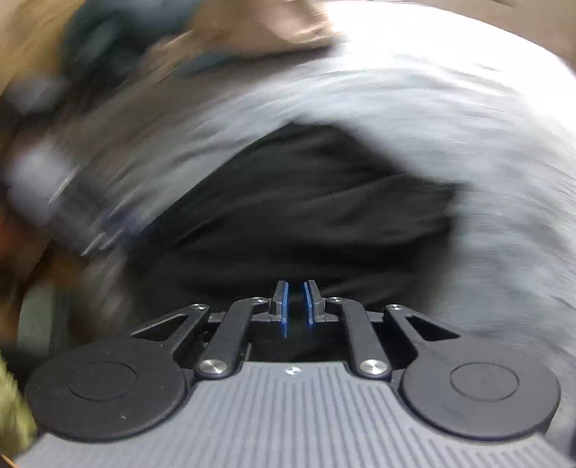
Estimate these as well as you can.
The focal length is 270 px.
the spot at (168, 133) camera distance ... 39 cm.
range to the spot at (404, 138) ... 29 cm.
depth at the spot at (80, 159) ... 43 cm.
distance camera to the black garment at (296, 216) ... 23 cm.
farther one between the spot at (191, 297) and the spot at (120, 46) ... The spot at (120, 46).
